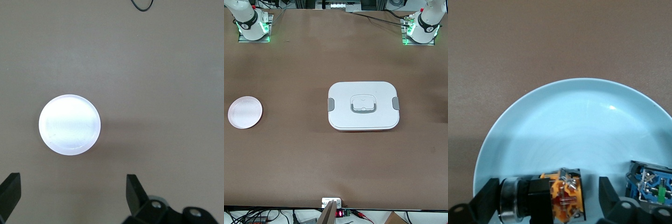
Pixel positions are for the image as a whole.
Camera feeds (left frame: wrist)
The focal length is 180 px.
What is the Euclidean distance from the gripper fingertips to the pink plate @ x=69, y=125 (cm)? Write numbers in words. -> thirty-nine centimetres
